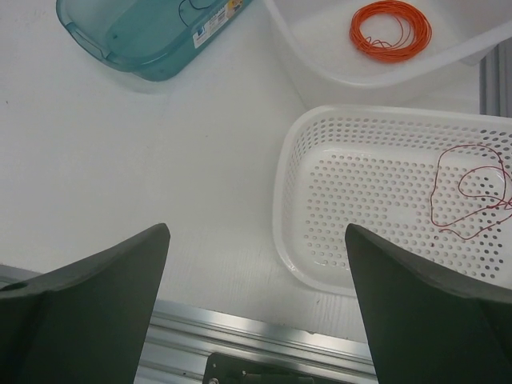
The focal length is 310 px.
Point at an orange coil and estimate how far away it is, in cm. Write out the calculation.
Location: (414, 42)
Edges: (350, 31), (431, 31)
Span in the image = 431 - 350 = 81 px
Real span ≈ 13.8 cm
Depth = focal length × real span / span in the image = 310 × 13.8 / 81 = 52.8 cm
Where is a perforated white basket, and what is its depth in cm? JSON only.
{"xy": [358, 164], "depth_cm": 47.2}
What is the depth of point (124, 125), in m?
0.53
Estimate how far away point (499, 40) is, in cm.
35.6
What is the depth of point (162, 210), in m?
0.48
